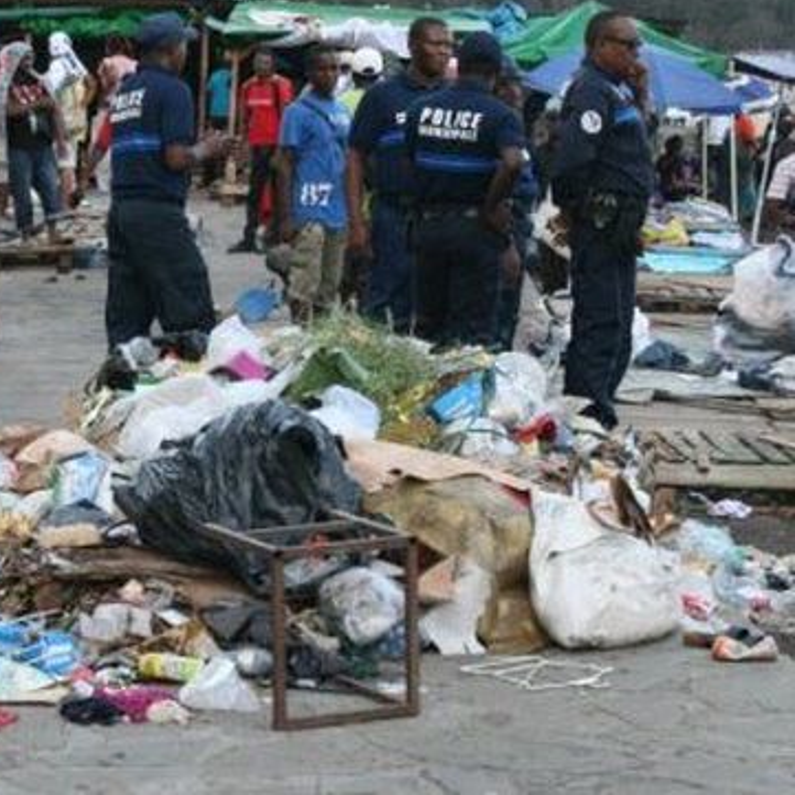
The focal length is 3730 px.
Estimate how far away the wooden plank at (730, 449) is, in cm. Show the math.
Edges: (701, 432), (766, 462)
Physical size ~ 30.9 cm
Size in pixels = sqrt((766 - 701)**2 + (462 - 432)**2) = 72 px
Depth = focal length * physical size / size in pixels = 3730 * 30.9 / 72 = 1600.8 cm
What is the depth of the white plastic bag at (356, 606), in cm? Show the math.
Edges: (318, 606), (405, 606)
Physical size ~ 24.6 cm
Size in pixels = 405 - 318 = 87 px
Depth = focal length * physical size / size in pixels = 3730 * 24.6 / 87 = 1054.7 cm
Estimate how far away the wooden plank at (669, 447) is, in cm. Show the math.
Edges: (655, 430), (676, 463)
Physical size ~ 16.6 cm
Size in pixels = sqrt((676 - 655)**2 + (463 - 430)**2) = 39 px
Depth = focal length * physical size / size in pixels = 3730 * 16.6 / 39 = 1587.6 cm
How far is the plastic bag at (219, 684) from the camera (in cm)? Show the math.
Edges: (177, 696), (259, 696)
Physical size ~ 22.2 cm
Size in pixels = 259 - 177 = 82 px
Depth = focal length * physical size / size in pixels = 3730 * 22.2 / 82 = 1009.8 cm
